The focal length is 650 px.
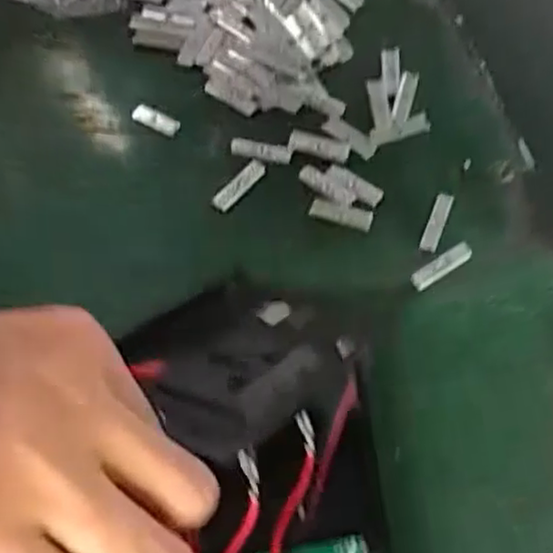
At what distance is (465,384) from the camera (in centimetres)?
26.2

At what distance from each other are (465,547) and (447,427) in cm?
4.8

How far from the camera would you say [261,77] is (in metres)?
0.35

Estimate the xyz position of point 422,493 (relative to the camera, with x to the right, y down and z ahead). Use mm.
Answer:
(59, 87, 247)

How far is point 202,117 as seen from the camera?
349 mm

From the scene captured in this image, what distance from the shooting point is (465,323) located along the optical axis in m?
0.28

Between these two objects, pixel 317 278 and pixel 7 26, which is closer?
pixel 317 278

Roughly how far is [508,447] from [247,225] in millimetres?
160

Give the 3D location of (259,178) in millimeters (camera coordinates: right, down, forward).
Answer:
(-6, -47, 329)

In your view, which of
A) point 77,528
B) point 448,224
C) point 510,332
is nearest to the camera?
point 77,528

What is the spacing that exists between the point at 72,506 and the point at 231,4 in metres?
0.29

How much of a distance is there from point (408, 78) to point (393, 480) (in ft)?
0.67

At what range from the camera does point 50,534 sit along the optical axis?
16.0cm

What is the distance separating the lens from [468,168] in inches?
12.43

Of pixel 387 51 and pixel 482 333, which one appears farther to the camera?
pixel 387 51

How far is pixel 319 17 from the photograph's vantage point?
0.36m

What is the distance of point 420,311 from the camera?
0.28 m

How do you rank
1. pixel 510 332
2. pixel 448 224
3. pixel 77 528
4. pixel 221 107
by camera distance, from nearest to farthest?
pixel 77 528 < pixel 510 332 < pixel 448 224 < pixel 221 107

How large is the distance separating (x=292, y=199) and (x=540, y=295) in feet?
0.42

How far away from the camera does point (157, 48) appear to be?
370 millimetres

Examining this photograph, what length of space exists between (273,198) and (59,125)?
123 millimetres

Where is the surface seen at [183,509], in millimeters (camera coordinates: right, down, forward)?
(-25, 64, 177)

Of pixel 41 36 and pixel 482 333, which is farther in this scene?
pixel 41 36
